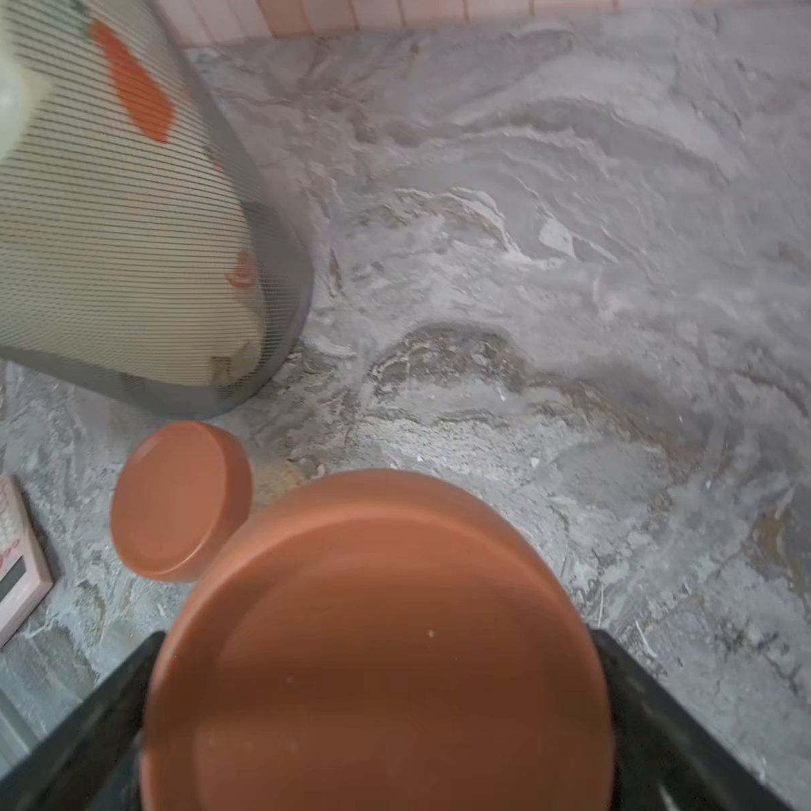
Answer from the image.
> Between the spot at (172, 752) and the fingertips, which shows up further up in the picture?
The fingertips
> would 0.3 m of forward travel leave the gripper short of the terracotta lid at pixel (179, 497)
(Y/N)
N
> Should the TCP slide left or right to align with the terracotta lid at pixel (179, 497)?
Left
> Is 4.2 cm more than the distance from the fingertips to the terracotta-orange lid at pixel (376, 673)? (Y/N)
Y
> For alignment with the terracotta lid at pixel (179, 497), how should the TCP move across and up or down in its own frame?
Left 0.112 m and down 0.068 m
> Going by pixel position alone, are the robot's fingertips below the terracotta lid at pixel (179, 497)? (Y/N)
Y
